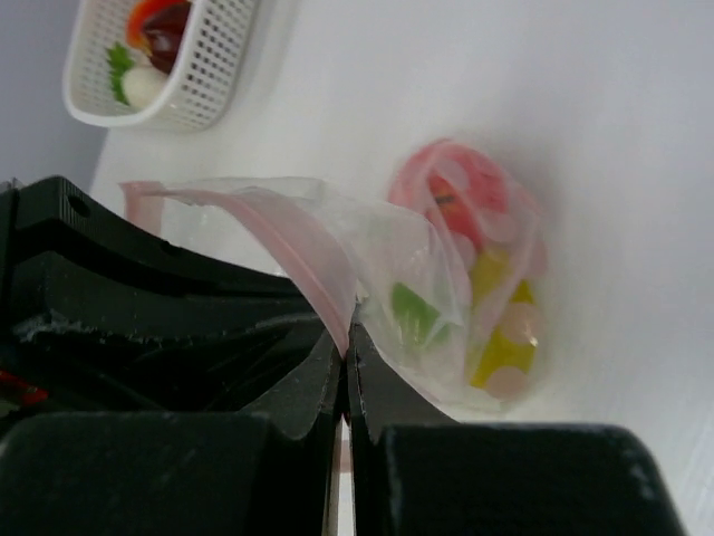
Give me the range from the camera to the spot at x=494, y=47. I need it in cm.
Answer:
Estimated at 34.8 centimeters.
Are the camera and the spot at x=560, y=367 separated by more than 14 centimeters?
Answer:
yes
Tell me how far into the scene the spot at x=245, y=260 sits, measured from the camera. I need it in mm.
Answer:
The camera is 457 millimeters from the spot at x=245, y=260.
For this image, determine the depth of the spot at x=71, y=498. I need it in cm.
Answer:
Maybe 3.0 centimeters.
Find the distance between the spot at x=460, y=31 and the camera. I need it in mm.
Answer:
Roughly 366 millimeters.
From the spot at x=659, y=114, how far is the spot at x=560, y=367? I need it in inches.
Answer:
The distance is about 7.1 inches.
